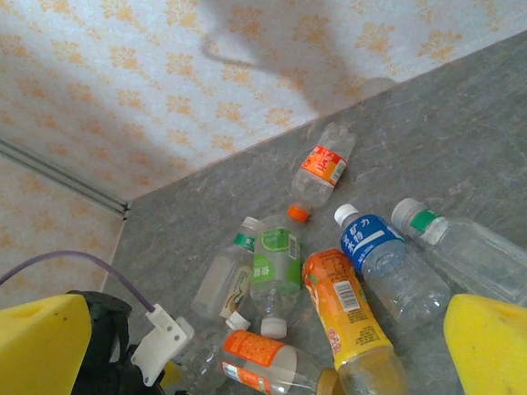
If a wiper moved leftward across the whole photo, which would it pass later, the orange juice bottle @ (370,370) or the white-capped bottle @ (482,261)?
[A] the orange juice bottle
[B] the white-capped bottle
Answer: A
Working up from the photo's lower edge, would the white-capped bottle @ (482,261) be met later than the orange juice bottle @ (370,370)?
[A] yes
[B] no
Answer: A
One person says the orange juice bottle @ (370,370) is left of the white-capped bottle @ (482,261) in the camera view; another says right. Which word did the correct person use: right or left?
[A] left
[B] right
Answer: A
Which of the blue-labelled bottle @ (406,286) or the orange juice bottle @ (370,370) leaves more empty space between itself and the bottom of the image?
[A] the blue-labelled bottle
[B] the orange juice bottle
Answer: A
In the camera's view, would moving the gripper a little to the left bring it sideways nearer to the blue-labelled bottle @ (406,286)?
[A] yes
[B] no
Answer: B
